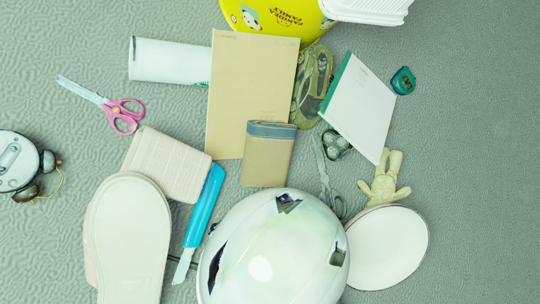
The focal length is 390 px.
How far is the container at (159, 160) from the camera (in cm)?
58.4
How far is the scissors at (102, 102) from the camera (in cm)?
58.7
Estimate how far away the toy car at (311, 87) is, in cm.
71.0
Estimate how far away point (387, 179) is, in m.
0.742
